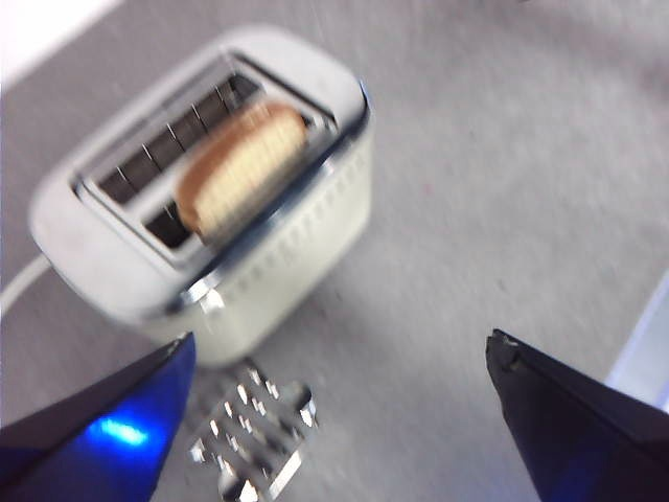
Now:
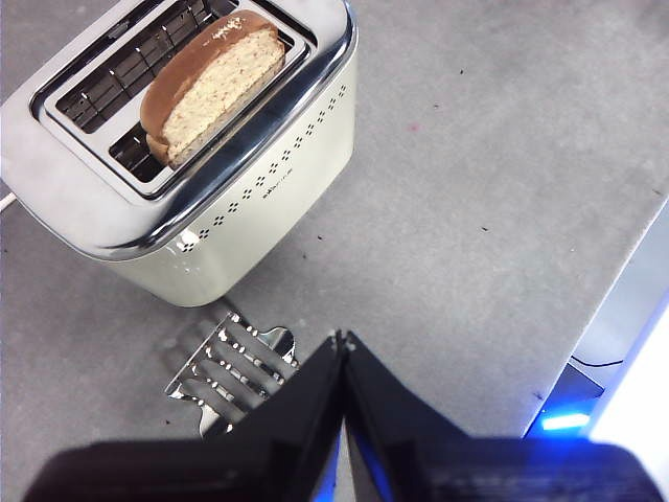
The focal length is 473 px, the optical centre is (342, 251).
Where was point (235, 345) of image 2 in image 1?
[254, 403]
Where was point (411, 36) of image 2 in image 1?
[423, 103]
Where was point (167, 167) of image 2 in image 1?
[196, 237]
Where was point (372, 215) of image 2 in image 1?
[389, 274]
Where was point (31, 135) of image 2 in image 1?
[69, 209]
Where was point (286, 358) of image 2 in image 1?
[304, 414]
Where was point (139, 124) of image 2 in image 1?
[170, 197]
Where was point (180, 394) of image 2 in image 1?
[199, 451]
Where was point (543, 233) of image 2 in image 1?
[559, 290]
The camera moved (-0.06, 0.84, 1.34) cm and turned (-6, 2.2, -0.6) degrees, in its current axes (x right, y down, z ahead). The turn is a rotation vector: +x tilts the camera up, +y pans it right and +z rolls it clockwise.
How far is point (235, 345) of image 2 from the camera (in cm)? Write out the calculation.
Same point in image 1: (254, 403)
Lens distortion: small
With the camera's turn undone = (254, 403) rotated by (6, -2.2, 0.6) degrees = (236, 350)
Shift in y = 350 - 345 = 5 px, too small to triangulate
Depth ≈ 44.2 cm
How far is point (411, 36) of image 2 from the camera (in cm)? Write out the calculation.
Same point in image 1: (423, 103)
Lens distortion: small
With the camera's turn undone = (423, 103) rotated by (6, -2.2, 0.6) degrees = (409, 48)
Shift in y = 48 - 36 = 12 px
Pixels from centre = 48 - 251 = -203 px
Depth = (focal length · move down - pixels from centre · move ahead) / shift = (473 · 0.84 - (-203) · 1.34) / 12 = (397.32 - (-272.02)) / 12 = 669.34 / 12 = 55.8 cm
